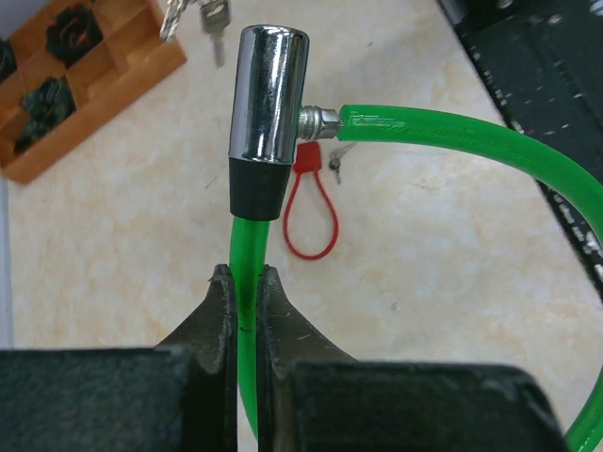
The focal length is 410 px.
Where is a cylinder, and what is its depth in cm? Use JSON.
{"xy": [274, 46], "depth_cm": 11.5}
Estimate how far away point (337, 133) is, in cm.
13.2
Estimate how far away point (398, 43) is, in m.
0.482
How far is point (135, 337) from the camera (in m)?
0.525
